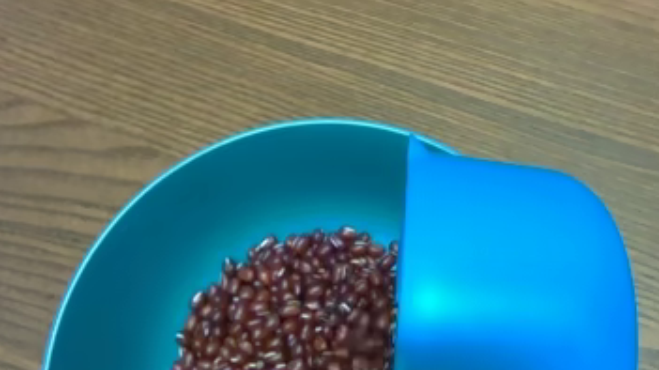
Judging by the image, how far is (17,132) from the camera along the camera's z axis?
0.350 metres

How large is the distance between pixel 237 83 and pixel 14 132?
0.395 feet

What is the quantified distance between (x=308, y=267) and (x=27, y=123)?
0.198 m

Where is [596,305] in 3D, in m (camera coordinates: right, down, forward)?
(0.047, 0.021, 0.101)

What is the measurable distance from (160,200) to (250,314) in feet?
0.188

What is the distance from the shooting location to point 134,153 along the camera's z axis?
33.8 centimetres

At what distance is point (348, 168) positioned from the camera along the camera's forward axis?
235mm

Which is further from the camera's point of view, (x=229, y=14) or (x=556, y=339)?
(x=229, y=14)

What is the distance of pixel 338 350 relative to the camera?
226 mm

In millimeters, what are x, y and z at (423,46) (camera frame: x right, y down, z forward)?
(55, -80, 354)

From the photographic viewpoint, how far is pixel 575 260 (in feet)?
0.341

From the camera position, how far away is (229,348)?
0.769ft

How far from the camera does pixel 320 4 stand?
373 millimetres

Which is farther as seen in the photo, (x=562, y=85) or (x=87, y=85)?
(x=87, y=85)

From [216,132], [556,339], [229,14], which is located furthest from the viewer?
[229,14]

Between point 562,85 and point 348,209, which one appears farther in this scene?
point 562,85

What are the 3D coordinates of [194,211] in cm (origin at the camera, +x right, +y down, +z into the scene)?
(-4.8, 1.0, 23.0)

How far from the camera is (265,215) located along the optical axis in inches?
9.84

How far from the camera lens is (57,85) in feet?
1.185

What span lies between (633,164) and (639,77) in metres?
0.057

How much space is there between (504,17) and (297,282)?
21.4 centimetres

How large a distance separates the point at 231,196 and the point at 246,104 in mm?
122

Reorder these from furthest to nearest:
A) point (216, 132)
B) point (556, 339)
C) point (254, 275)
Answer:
point (216, 132) > point (254, 275) > point (556, 339)
